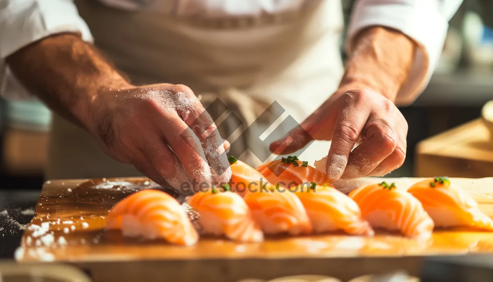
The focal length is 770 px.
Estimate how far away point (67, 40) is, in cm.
73.0
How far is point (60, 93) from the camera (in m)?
0.708
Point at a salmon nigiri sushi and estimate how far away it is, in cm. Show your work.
Position in the image: (152, 218)
Endpoints: (111, 208), (194, 229)
Size in pixels = √((194 − 111)² + (229 − 208)²) = 86 px
True size ≈ 6.3 cm
Distance from the camera = focal length × true size ÷ size in pixels = 770 × 6.3 ÷ 86 = 56.4 cm
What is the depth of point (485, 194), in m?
0.703
